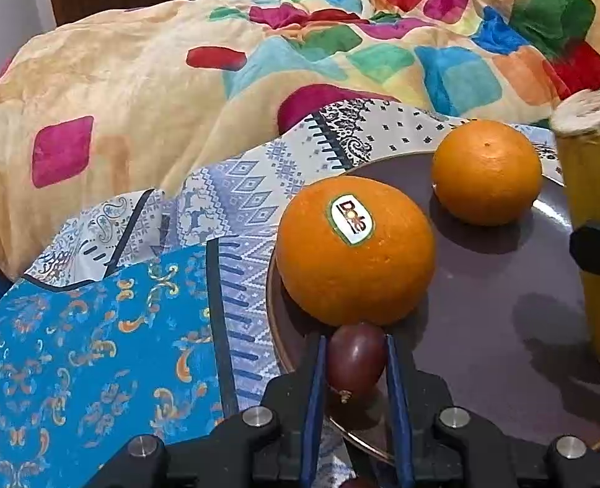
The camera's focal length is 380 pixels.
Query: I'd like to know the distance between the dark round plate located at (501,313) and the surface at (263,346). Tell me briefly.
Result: About 112 mm apart.
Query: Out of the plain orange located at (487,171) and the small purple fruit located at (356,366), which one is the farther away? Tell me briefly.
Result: The farther one is the plain orange.
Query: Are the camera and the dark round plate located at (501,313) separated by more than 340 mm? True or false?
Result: false
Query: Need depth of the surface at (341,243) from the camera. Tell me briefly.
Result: 128 mm from the camera.
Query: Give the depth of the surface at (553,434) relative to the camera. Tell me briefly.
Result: Maybe 109 mm.
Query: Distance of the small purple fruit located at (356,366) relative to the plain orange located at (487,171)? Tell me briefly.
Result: It's about 123 mm.
